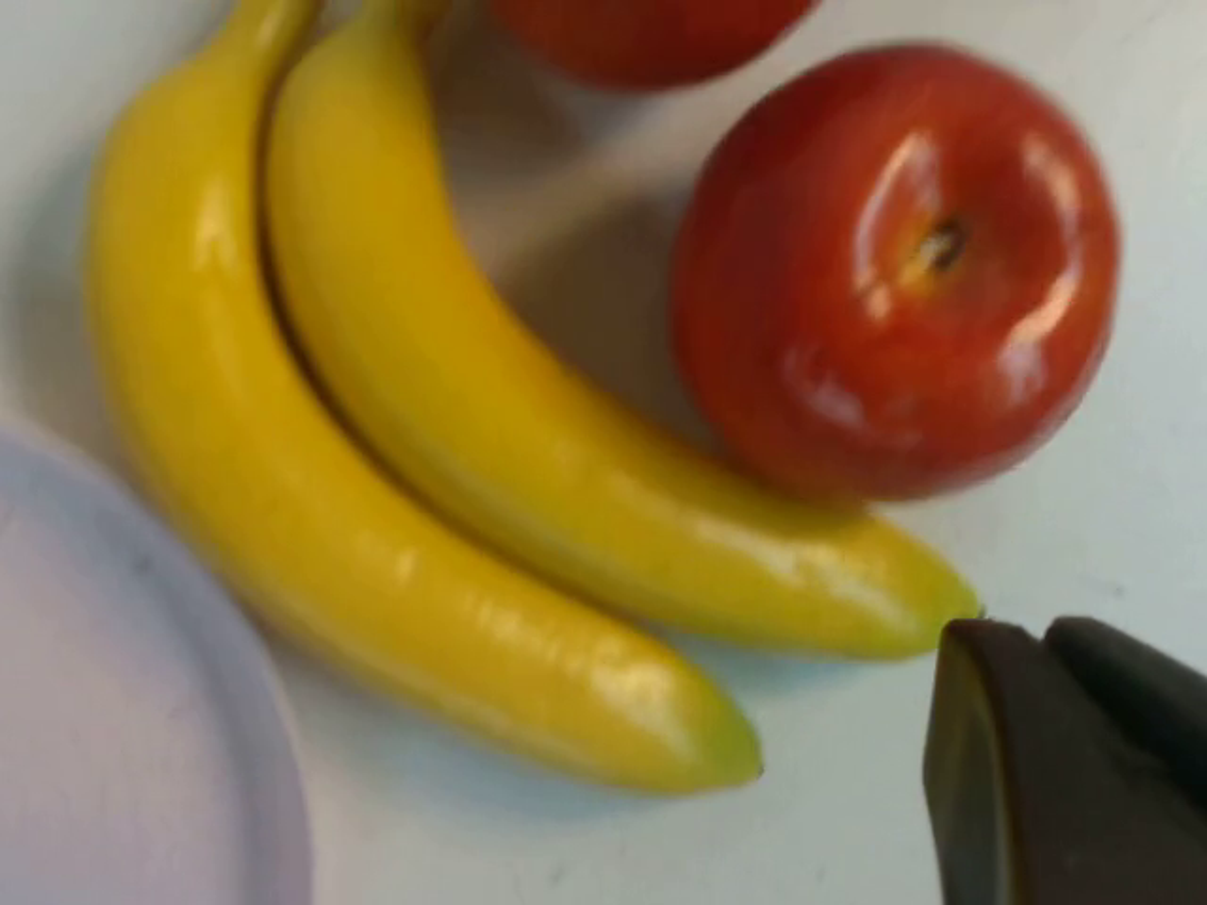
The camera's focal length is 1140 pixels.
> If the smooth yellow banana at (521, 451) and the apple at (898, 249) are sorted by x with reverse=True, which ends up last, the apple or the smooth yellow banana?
The smooth yellow banana
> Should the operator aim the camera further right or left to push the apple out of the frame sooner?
Left
